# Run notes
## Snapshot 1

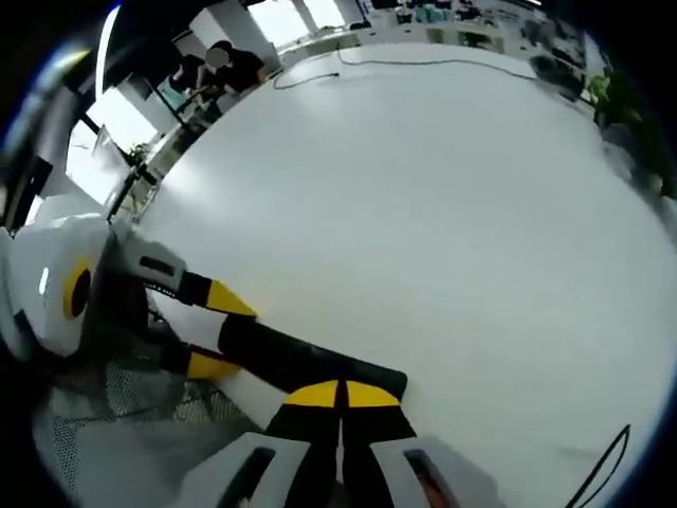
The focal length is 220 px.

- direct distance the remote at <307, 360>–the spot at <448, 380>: 4 inches
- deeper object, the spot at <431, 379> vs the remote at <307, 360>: The remote at <307, 360>
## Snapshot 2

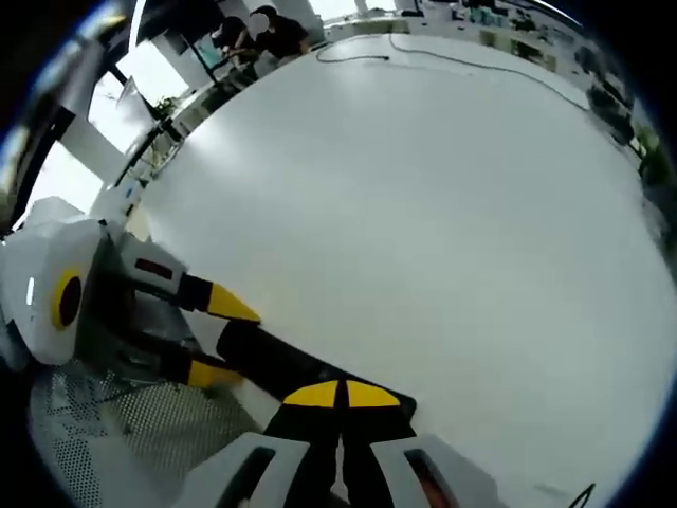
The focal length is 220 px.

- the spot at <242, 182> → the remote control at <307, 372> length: 9 inches
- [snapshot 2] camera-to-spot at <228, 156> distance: 12 inches
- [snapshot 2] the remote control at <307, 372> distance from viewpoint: 5 inches
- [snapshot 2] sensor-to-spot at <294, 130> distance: 10 inches
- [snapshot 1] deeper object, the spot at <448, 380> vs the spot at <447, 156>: The spot at <447, 156>
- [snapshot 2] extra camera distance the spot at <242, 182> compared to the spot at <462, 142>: 3 inches
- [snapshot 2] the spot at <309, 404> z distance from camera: 3 inches
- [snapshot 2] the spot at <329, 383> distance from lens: 4 inches
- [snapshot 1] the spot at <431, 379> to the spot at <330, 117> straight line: 14 inches
